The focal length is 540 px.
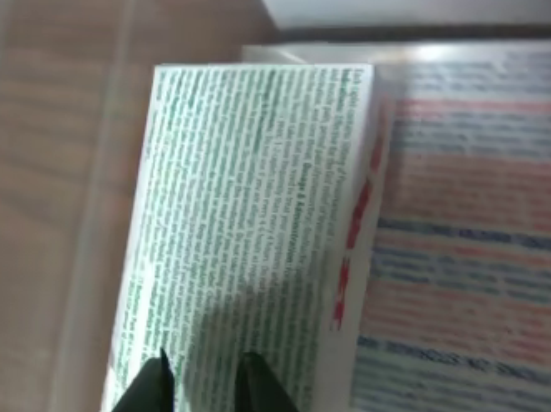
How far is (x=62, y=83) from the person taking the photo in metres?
0.200

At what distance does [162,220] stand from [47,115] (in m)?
0.117

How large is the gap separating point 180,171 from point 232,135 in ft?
0.043

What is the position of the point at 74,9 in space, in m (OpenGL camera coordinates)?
(-0.080, 0.078, -0.204)

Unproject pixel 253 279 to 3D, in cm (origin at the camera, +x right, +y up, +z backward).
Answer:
(-0.4, -1.4, -10.5)

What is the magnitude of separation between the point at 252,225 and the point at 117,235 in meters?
0.092

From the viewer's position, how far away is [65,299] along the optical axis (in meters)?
0.186

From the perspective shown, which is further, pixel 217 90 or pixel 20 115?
pixel 20 115

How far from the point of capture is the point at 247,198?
0.353ft

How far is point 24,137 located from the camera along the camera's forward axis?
202 mm

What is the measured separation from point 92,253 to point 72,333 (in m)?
0.029

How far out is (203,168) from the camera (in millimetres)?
110

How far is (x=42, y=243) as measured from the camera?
7.58 inches

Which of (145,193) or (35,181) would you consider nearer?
(145,193)

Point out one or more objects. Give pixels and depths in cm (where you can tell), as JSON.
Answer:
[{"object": "green-printed white box", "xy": [242, 221], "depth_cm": 10.7}, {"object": "blue-and-red printed box", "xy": [525, 253]}]

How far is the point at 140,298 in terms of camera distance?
0.110 metres

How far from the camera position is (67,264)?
0.188 metres
